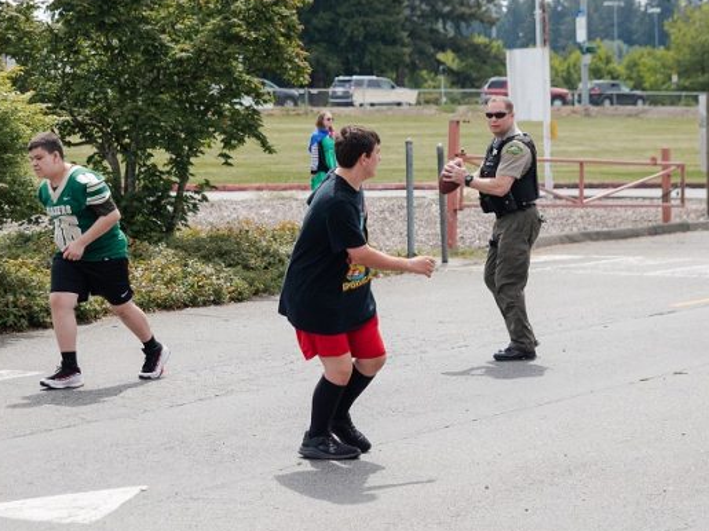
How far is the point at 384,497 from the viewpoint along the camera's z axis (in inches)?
276

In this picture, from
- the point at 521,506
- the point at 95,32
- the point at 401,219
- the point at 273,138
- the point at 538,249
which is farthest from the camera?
the point at 273,138

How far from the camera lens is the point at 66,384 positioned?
10005 millimetres

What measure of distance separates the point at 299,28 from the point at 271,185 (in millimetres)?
18478

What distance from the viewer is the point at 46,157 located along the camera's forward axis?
32.3 ft

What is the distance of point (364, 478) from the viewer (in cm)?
741

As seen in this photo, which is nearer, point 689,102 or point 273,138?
point 273,138

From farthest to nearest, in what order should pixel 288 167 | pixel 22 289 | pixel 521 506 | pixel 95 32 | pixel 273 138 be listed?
pixel 273 138, pixel 288 167, pixel 95 32, pixel 22 289, pixel 521 506

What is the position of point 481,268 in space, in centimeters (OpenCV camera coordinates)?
(145, 4, 1759)

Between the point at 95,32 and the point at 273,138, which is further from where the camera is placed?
the point at 273,138

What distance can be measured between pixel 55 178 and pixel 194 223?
1304 centimetres

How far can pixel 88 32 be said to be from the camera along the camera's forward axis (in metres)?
16.3

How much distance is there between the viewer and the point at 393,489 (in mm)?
7173

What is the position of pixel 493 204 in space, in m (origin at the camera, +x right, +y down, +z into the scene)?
(0.99, -0.44, 10.91)

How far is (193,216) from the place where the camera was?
2428 cm

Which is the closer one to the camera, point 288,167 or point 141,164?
point 141,164

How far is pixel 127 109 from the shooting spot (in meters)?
16.2

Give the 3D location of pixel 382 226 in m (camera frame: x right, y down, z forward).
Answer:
(0.43, -0.61, 23.78)

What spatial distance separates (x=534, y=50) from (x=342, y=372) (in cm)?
1940

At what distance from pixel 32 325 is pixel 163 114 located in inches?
154

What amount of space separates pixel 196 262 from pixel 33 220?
72.0 inches

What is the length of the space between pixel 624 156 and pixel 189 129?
1176 inches

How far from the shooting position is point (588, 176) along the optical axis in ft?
128
